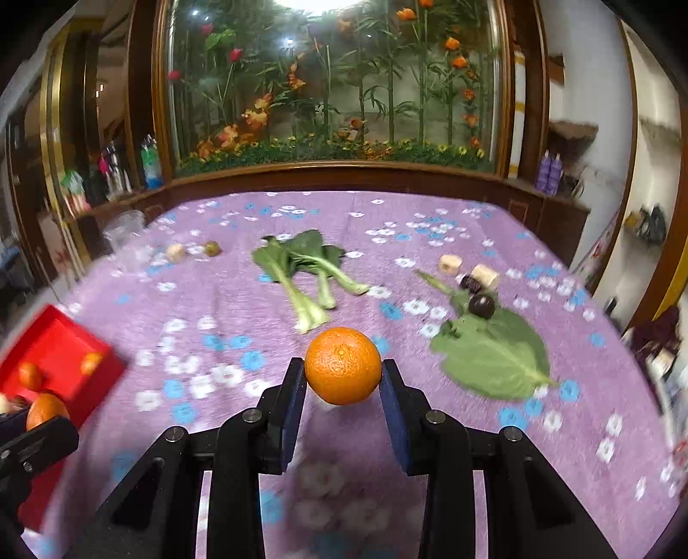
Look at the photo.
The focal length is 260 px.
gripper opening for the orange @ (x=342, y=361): 33 mm.
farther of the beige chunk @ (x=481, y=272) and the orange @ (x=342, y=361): The beige chunk.
